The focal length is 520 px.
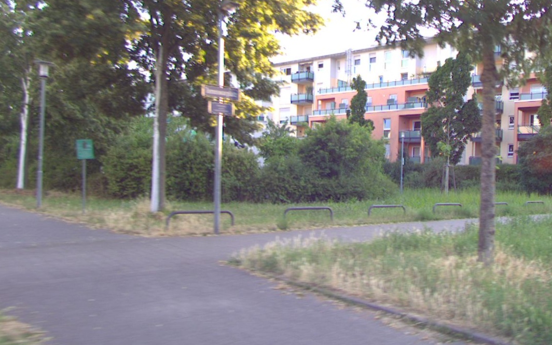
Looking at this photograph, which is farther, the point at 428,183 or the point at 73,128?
the point at 428,183

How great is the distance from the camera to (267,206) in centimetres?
1745

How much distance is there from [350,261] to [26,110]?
19.0 metres

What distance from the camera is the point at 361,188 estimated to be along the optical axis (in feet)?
69.1

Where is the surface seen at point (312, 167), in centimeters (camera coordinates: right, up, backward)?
(152, 21, -2087)

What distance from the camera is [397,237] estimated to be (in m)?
9.37

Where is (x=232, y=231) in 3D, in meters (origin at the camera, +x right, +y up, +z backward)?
(-0.89, -1.17, -10.70)

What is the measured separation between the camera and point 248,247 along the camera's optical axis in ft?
26.0

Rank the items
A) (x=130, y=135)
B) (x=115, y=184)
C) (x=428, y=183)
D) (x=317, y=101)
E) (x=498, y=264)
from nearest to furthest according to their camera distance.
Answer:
(x=498, y=264) → (x=115, y=184) → (x=130, y=135) → (x=428, y=183) → (x=317, y=101)

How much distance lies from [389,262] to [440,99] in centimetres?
4385

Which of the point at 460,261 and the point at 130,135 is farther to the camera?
the point at 130,135

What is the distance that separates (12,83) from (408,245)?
20.4m

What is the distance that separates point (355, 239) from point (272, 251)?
2.63m

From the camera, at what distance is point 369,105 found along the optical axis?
195ft

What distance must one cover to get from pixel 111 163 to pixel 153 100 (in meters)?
9.83

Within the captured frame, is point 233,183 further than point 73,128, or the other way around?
point 73,128

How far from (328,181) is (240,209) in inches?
211

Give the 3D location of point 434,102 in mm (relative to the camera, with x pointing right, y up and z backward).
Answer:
(14638, 6178, -46615)

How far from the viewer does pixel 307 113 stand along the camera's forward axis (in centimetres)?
7195

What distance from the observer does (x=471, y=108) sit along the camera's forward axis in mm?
45024

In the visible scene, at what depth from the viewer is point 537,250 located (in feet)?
26.0

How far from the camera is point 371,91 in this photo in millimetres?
60306

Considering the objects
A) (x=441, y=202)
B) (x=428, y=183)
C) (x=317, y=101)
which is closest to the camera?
(x=441, y=202)
